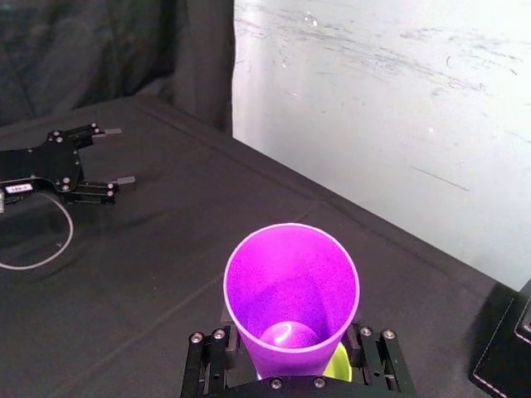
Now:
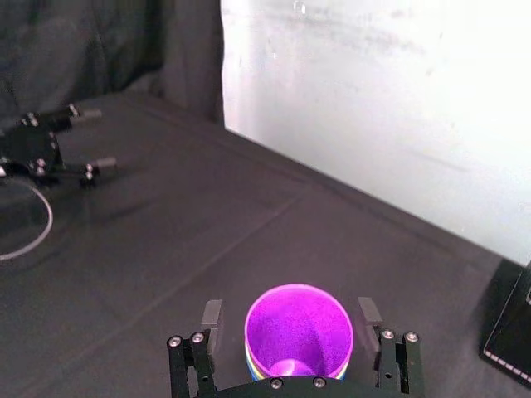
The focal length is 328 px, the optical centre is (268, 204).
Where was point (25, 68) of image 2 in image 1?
[42, 72]
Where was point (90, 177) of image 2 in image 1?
[110, 195]
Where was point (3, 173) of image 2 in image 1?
[30, 188]
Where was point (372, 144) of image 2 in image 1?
[377, 158]
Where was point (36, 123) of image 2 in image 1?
[60, 141]
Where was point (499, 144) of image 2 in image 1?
[500, 167]
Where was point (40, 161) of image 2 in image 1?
[66, 179]
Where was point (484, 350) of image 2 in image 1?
[474, 373]
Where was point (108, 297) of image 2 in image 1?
[123, 307]
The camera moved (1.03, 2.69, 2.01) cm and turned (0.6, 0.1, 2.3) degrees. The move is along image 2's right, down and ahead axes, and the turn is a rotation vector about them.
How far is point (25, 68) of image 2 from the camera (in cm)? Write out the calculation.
Same point in image 1: (42, 72)
Lens distortion: small
With the camera's turn undone = (42, 72) rotated by (-0.6, -0.1, -2.3) degrees = (37, 85)
Parallax in y = 85 − 68 = 17 px
Pixels from centre = 85 − 204 = -119 px
Depth = (focal length × move down − pixels from centre × move ahead) ÷ parallax = (328 × 2.69 − (-119) × 2.01) ÷ 17 = (882.32 − (-239.19)) ÷ 17 = 1121.51 ÷ 17 = 66.0 cm
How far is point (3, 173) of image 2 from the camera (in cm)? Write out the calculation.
Same point in image 1: (30, 188)
Lens distortion: small
With the camera's turn undone = (30, 188) rotated by (-0.6, -0.1, -2.3) degrees = (29, 201)
Parallax in y = 201 − 173 = 28 px
Pixels from centre = 201 − 204 = -3 px
Depth = (focal length × move down − pixels from centre × move ahead) ÷ parallax = (328 × 2.69 − (-3) × 2.01) ÷ 28 = (882.32 − (-6.03)) ÷ 28 = 888.35 ÷ 28 = 31.7 cm
